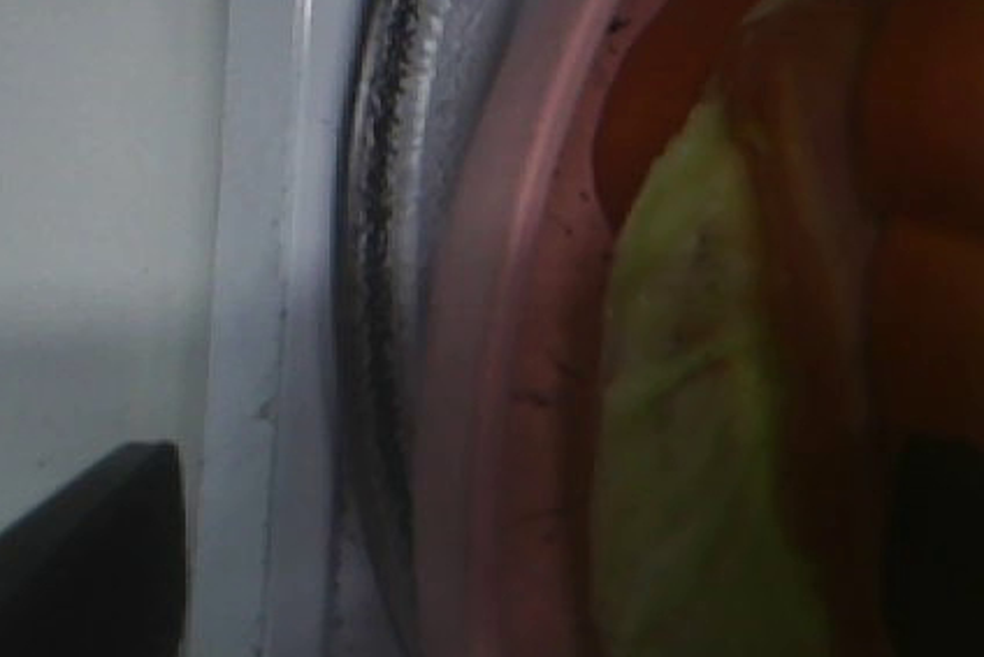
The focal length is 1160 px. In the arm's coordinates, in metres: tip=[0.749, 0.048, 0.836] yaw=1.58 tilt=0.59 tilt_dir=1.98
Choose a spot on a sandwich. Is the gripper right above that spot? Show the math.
Sandwich: pixel (843, 247)
Spot straight below the gripper: (418, 448)
Gap right in the image ≈ 0.044 m
Gap up in the image ≈ 0.025 m
Image right, in the arm's axes = (cos(yaw), sin(yaw)) = (cos(1.58), sin(1.58)) = (-0.009, 1.000)
Image up, in the arm's axes = (-sin(yaw), cos(yaw)) = (-1.000, -0.009)
Move = gap right × image right + gap up × image up = 0.044 × (-0.009, 1.000) + 0.025 × (-1.000, -0.009) = (-0.025, 0.044) m
New position = tip + move = (0.749, 0.048) + (-0.025, 0.044) = (0.724, 0.092) m
Length of the move = √((-0.025)² + 0.044²) = 0.051 m
Lined up (within 0.02 m)? 0.051 ≥ 0.02, so no
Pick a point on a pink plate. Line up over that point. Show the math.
Pink plate: pixel (507, 405)
Spot straight below the gripper: (418, 448)
Gap right in the image ≈ -0.007 m (measured parallel to the ground, though from here the point appears right of the landing spot)
Gap up in the image ≈ 0.014 m
Image right, in the arm's axes = (cos(yaw), sin(yaw)) = (cos(1.58), sin(1.58)) = (-0.009, 1.000)
Image up, in the arm's axes = (-sin(yaw), cos(yaw)) = (-1.000, -0.009)
Move = gap right × image right + gap up × image up = -0.007 × (-0.009, 1.000) + 0.014 × (-1.000, -0.009) = (-0.014, -0.007) m
New position = tip + move = (0.749, 0.048) + (-0.014, -0.007) = (0.735, 0.041) m
Length of the move = √((-0.014)² + (-0.007)²) = 0.016 m
Lined up before moving (within 0.02 m)? 0.016 < 0.02, so yes
